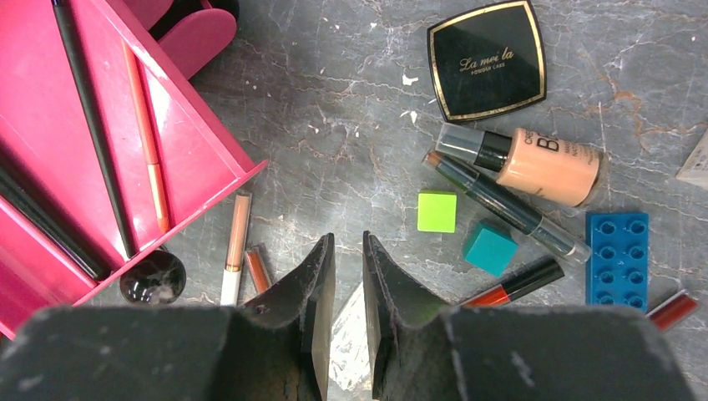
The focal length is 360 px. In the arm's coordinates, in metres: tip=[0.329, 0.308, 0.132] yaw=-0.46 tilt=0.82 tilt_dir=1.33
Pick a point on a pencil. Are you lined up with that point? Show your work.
Pencil: at (128, 64)
Going straight down, the gripper lands at: (388, 209)
Gap right in the image ≈ -0.103 m
Gap up in the image ≈ 0.078 m
Image right, in the arm's axes = (cos(yaw), sin(yaw)) = (cos(-0.46), sin(-0.46)) = (0.896, -0.444)
Image up, in the arm's axes = (-sin(yaw), cos(yaw)) = (0.444, 0.896)
Move = gap right × image right + gap up × image up = -0.103 × (0.896, -0.444) + 0.078 × (0.444, 0.896) = (-0.058, 0.116) m
Target = tip + move = (0.329, 0.308) + (-0.058, 0.116) = (0.271, 0.424) m
Distance to move = √((-0.058)² + 0.116²) = 0.130 m
Lined up (within 0.02 m)? 0.130 ≥ 0.02, so no
